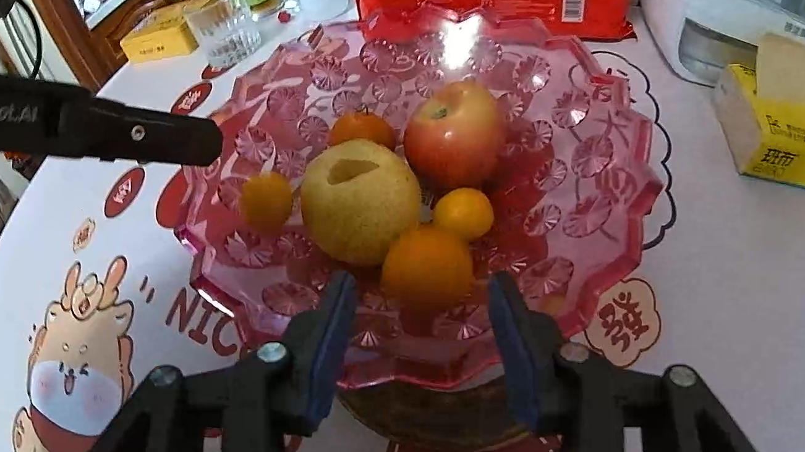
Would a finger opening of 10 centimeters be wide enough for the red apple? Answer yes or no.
Yes

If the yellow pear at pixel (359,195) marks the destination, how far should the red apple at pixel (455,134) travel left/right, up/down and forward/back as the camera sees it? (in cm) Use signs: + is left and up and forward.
[5.0, -3.4, -2.9]

